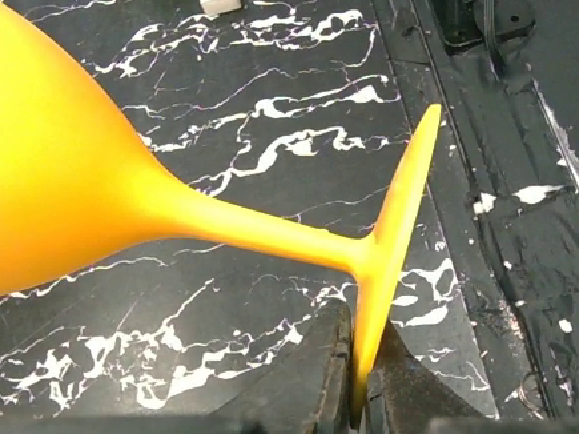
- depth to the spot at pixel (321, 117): 17.1 inches
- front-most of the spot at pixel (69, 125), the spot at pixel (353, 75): The spot at pixel (69, 125)
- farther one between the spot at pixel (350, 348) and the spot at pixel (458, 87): The spot at pixel (458, 87)
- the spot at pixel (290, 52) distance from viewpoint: 18.6 inches
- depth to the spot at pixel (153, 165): 5.4 inches
